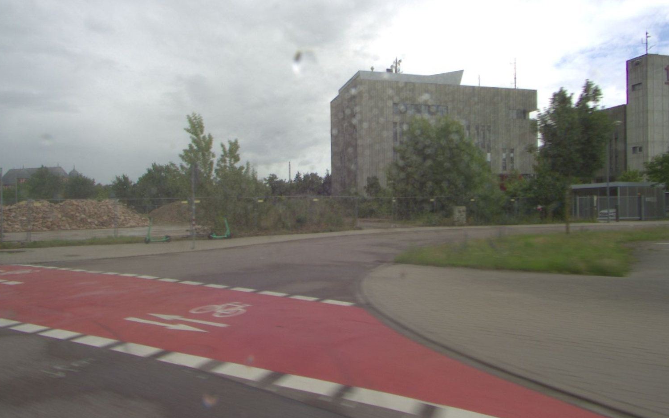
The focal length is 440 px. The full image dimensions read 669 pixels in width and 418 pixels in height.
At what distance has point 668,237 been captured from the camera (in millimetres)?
18370

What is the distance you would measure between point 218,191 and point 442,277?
54.5 feet

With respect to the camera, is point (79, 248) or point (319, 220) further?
point (319, 220)

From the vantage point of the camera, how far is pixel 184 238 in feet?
68.6

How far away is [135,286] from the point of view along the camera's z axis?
825 centimetres

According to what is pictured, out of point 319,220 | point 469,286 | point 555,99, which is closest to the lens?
point 469,286

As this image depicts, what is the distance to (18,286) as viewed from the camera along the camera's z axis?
26.6 feet

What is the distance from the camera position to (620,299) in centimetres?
704

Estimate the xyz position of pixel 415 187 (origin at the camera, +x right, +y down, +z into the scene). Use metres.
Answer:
(6.40, -1.65, 35.15)

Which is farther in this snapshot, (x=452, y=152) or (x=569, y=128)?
(x=452, y=152)

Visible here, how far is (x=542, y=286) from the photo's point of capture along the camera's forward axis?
27.0 feet

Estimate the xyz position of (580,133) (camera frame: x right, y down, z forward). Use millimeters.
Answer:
(9814, -2895, 17919)

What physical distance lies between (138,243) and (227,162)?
25.4 feet

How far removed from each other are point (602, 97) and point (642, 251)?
26.1ft

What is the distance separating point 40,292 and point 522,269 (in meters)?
10.1

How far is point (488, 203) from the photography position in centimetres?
3255

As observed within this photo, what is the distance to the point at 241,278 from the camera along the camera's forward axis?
30.7ft

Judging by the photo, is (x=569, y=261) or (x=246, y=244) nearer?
(x=569, y=261)

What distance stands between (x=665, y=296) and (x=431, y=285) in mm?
3664

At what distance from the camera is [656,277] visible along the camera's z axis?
30.6ft

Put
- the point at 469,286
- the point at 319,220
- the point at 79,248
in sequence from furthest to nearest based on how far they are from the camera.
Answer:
the point at 319,220 > the point at 79,248 > the point at 469,286

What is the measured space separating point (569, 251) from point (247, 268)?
8756 mm

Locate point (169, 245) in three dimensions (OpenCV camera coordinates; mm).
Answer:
(-6812, 1450, 17742)
